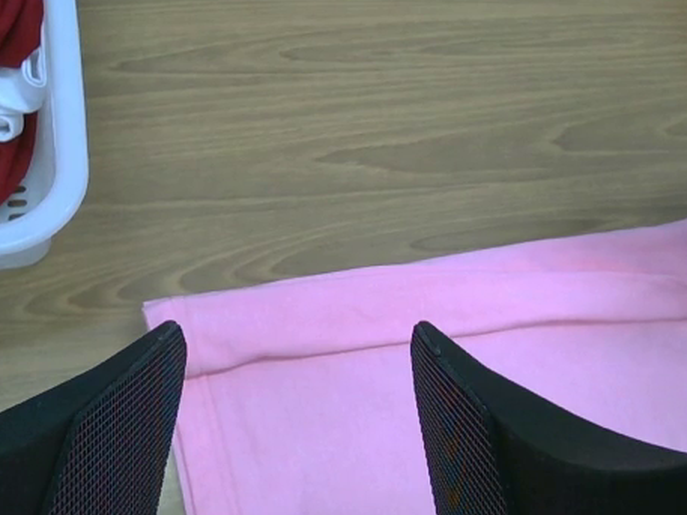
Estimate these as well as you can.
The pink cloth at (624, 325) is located 32.5 centimetres from the end effector's fingertips.
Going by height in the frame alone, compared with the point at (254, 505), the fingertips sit higher.
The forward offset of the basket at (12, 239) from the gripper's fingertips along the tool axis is 8.0 centimetres.
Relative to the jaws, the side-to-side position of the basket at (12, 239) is 12.0 centimetres left.
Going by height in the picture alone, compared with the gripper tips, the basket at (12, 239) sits higher.
